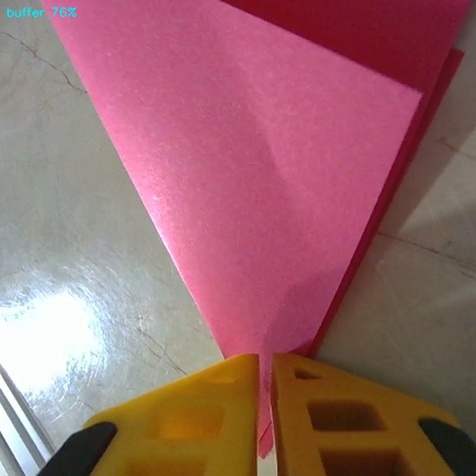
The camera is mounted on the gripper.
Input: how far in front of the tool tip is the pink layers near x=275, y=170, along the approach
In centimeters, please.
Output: 1.1 cm
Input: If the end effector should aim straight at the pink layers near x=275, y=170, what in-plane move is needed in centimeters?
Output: right: 0.2 cm, then up: 4.3 cm
